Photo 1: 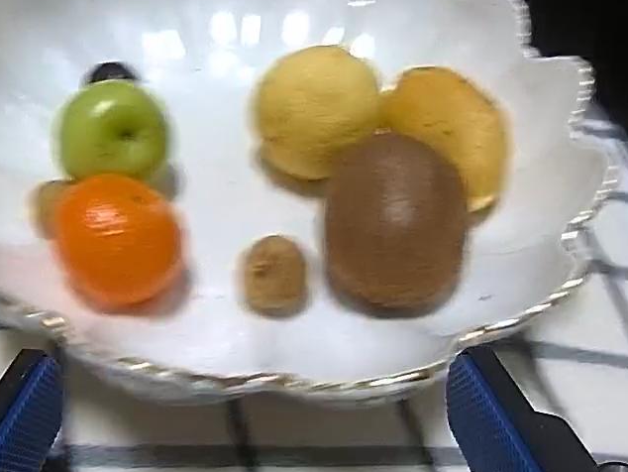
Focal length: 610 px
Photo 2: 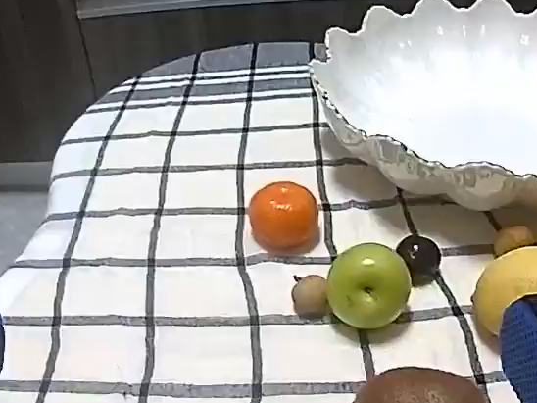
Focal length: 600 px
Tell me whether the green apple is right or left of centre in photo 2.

right

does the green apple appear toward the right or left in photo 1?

left

